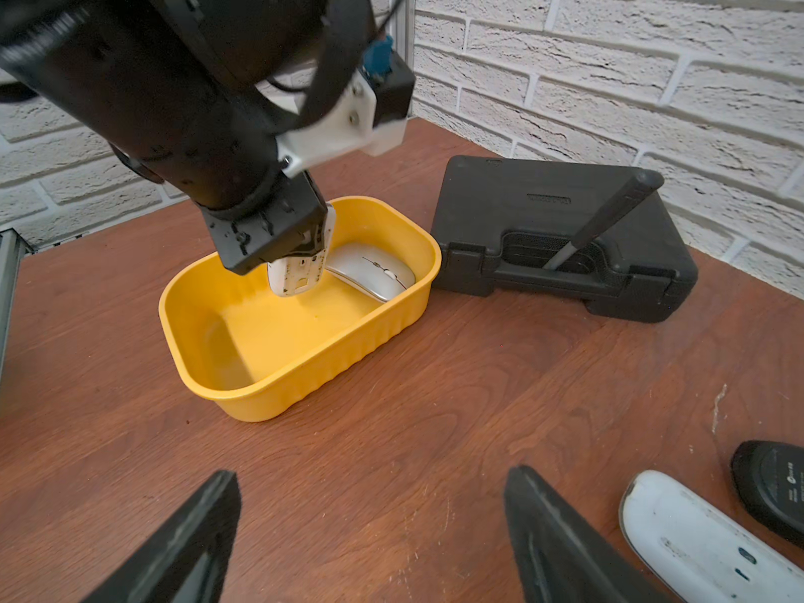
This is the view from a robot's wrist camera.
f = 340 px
Along the gripper's pointing direction, would the white mouse at <362, 265> lie beyond a 16 cm advance? True or false? -> true
